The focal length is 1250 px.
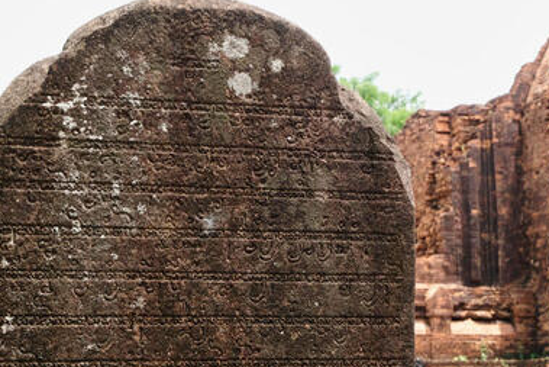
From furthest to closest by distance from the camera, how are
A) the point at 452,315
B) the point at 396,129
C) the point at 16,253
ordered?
the point at 396,129 > the point at 452,315 > the point at 16,253

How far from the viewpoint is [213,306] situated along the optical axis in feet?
15.1

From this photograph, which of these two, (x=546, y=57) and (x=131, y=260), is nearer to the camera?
(x=131, y=260)

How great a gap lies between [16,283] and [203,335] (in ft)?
2.26

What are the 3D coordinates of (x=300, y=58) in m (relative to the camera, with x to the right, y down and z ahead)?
(0.10, -0.48, 4.82)

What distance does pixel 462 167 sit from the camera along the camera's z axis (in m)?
20.1

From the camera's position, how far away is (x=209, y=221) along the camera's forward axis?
4633mm

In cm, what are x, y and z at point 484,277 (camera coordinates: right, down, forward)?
(335, 151, 1981)

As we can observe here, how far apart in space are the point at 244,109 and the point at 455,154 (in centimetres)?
1601

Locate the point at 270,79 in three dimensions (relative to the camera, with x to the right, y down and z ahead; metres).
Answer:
(-0.02, -0.40, 4.77)

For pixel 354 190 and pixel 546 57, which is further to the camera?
pixel 546 57

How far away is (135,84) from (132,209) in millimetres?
468

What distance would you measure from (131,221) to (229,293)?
0.45m

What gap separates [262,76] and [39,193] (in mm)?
937

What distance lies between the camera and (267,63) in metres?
4.78

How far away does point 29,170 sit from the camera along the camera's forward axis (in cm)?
456

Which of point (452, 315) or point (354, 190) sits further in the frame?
point (452, 315)

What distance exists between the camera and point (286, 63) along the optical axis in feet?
15.7

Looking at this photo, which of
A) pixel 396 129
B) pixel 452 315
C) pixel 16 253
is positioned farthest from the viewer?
pixel 396 129

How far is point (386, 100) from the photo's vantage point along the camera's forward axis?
39.0 metres

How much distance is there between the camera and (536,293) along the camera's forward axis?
18692mm

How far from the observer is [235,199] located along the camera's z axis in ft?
15.3

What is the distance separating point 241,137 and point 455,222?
1554 cm
